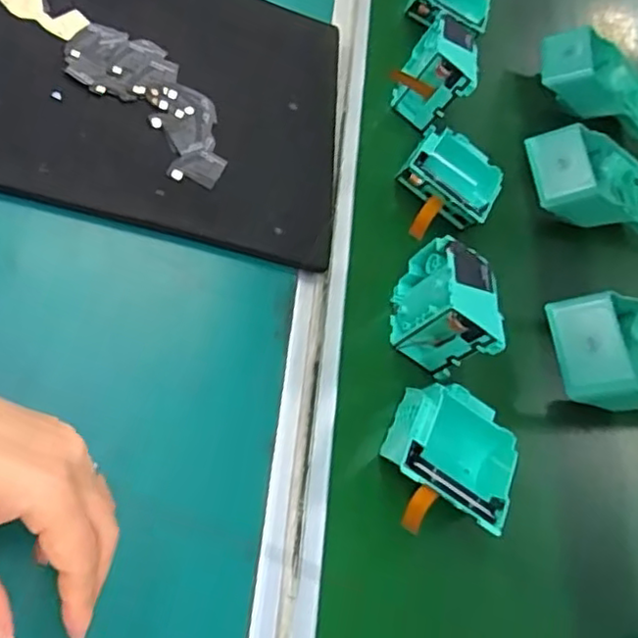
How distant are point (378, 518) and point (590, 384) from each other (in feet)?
0.618

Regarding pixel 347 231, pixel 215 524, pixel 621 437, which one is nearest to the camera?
pixel 215 524

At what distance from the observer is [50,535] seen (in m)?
0.248

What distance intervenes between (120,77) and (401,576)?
0.380 meters

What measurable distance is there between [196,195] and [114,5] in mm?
169

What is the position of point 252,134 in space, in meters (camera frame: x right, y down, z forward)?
(-0.051, -0.139, 0.464)

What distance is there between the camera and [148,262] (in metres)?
0.401

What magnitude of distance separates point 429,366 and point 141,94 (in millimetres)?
280

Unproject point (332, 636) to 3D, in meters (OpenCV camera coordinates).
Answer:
(0.006, 0.188, 0.399)

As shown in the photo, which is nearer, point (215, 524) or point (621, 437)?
point (215, 524)

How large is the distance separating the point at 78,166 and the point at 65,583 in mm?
249

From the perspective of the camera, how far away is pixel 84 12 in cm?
43.7

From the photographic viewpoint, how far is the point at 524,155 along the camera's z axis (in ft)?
1.947

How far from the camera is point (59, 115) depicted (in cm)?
40.0

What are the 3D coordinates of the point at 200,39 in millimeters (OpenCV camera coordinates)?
(-92, -216, 466)

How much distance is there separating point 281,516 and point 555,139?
1.321ft

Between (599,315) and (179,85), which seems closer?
(179,85)

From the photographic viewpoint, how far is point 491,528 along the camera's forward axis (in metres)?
0.395

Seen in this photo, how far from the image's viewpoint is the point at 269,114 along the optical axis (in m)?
0.474

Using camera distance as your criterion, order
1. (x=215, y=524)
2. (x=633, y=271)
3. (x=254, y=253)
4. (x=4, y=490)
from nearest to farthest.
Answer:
(x=4, y=490)
(x=215, y=524)
(x=254, y=253)
(x=633, y=271)

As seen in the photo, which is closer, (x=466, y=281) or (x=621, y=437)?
(x=466, y=281)

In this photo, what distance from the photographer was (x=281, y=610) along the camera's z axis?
359 millimetres

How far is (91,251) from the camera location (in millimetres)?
389
